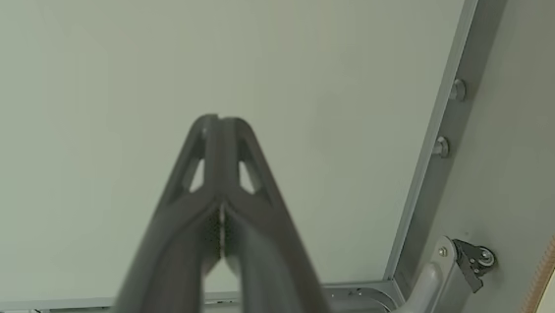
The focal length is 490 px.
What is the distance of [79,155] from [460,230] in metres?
0.635

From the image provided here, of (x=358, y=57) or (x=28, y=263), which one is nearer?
(x=358, y=57)

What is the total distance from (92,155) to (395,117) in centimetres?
46.6

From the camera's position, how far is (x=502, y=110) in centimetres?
74.7

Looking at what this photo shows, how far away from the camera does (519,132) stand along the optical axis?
72.1cm

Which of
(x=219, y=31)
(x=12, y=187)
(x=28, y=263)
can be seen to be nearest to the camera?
(x=219, y=31)

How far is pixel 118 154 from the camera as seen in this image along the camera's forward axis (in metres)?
0.711

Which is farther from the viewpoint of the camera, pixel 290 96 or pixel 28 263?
pixel 28 263

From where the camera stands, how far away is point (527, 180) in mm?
713

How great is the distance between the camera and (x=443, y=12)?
2.234 ft

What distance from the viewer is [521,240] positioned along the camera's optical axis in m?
0.738

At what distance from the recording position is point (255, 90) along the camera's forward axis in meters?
0.696

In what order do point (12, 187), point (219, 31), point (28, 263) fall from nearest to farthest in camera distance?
point (219, 31) → point (12, 187) → point (28, 263)

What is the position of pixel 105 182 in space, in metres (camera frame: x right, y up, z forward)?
(-0.267, -0.043, 0.736)

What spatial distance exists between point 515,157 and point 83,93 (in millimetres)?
613

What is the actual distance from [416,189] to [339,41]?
326 mm

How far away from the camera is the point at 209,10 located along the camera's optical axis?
2.000 feet

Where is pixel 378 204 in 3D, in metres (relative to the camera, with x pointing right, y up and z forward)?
(0.170, -0.079, 0.880)

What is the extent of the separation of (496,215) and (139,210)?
0.546 meters

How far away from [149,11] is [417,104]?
0.427 metres

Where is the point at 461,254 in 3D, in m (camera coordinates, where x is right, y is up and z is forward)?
(0.266, -0.140, 0.779)

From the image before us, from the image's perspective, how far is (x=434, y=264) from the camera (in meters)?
0.818

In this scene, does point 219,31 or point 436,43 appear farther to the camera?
point 436,43
